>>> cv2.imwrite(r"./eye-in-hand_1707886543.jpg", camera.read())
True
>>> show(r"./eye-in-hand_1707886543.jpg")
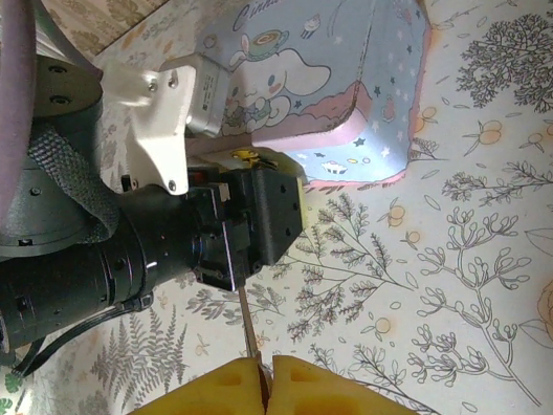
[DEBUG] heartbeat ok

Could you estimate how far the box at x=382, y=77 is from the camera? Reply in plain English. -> The box at x=382, y=77 is at a depth of 23.0 centimeters.
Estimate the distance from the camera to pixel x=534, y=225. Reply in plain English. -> Looking through the camera, pixel x=534, y=225 is about 20.6 centimeters away.
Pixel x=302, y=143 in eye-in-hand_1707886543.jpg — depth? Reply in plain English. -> Along the camera's viewing axis, pixel x=302, y=143 in eye-in-hand_1707886543.jpg is 23.1 centimeters out.
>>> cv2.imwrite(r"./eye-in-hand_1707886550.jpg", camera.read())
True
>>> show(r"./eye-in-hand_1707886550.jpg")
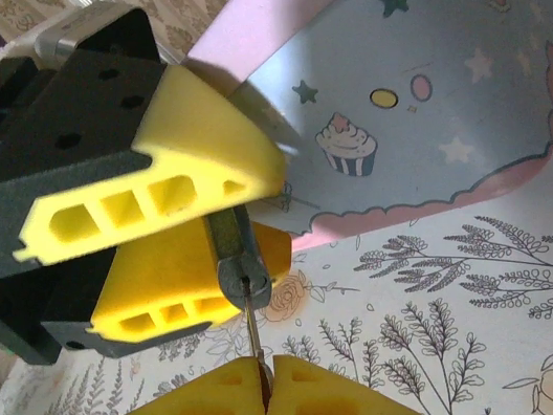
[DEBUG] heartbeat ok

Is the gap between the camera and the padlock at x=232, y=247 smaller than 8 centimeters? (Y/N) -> N
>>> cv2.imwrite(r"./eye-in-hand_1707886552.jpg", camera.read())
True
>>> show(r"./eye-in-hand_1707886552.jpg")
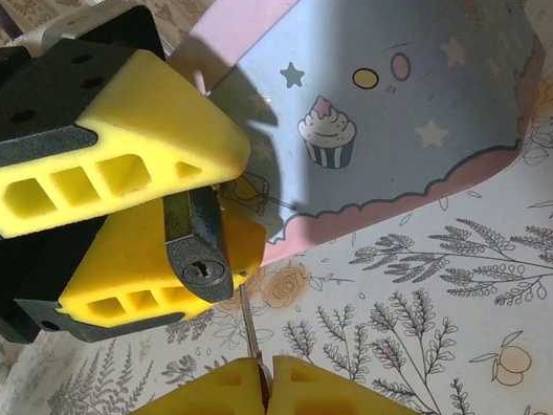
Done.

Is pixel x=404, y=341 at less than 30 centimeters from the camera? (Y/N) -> Y
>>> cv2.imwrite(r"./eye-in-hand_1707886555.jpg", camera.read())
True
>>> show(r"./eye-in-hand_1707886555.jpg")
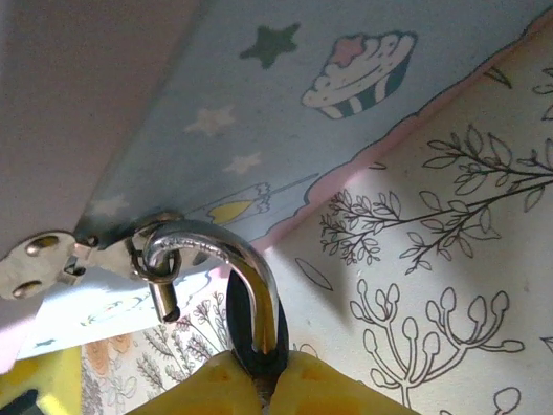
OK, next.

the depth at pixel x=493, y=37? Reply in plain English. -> Looking through the camera, pixel x=493, y=37 is about 6.7 centimeters away.
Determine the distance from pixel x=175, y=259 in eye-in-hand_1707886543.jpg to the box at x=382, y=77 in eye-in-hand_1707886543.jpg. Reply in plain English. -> Taking depth into account, pixel x=175, y=259 in eye-in-hand_1707886543.jpg and the box at x=382, y=77 in eye-in-hand_1707886543.jpg are 15.0 centimeters apart.
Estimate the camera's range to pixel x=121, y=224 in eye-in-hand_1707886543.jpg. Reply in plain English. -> In camera coordinates, pixel x=121, y=224 in eye-in-hand_1707886543.jpg has a depth of 19.7 centimeters.
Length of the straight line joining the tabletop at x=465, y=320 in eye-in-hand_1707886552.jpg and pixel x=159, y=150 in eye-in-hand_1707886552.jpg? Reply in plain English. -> A straight line from the tabletop at x=465, y=320 in eye-in-hand_1707886552.jpg to pixel x=159, y=150 in eye-in-hand_1707886552.jpg would be 12.9 centimeters long.
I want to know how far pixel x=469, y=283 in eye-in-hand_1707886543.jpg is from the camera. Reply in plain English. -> Pixel x=469, y=283 in eye-in-hand_1707886543.jpg lies at roughly 21.6 centimeters from the camera.
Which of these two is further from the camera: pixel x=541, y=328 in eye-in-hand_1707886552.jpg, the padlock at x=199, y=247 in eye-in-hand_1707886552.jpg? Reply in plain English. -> Out of pixel x=541, y=328 in eye-in-hand_1707886552.jpg and the padlock at x=199, y=247 in eye-in-hand_1707886552.jpg, the one further from the camera is pixel x=541, y=328 in eye-in-hand_1707886552.jpg.
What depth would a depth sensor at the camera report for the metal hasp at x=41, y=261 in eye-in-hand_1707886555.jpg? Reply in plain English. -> Along the camera's viewing axis, the metal hasp at x=41, y=261 in eye-in-hand_1707886555.jpg is 7.1 centimeters out.
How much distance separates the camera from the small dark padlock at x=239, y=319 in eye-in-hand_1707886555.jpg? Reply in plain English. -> The picture puts the small dark padlock at x=239, y=319 in eye-in-hand_1707886555.jpg at a depth of 8.9 centimeters.
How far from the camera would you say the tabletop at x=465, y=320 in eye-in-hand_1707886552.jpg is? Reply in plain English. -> From the lens, the tabletop at x=465, y=320 in eye-in-hand_1707886552.jpg is about 15.4 centimeters away.
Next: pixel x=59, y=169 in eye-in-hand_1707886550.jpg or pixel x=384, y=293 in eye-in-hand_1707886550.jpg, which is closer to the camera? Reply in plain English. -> Between pixel x=59, y=169 in eye-in-hand_1707886550.jpg and pixel x=384, y=293 in eye-in-hand_1707886550.jpg, the one that comes first in depth is pixel x=59, y=169 in eye-in-hand_1707886550.jpg.
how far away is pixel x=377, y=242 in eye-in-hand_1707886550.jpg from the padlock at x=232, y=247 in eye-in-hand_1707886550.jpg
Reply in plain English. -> From the padlock at x=232, y=247 in eye-in-hand_1707886550.jpg to pixel x=377, y=242 in eye-in-hand_1707886550.jpg it is 10.2 centimeters.
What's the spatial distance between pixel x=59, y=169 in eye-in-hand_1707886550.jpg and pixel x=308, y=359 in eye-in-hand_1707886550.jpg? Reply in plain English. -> Going straight from pixel x=59, y=169 in eye-in-hand_1707886550.jpg to pixel x=308, y=359 in eye-in-hand_1707886550.jpg covers 13.3 centimeters.
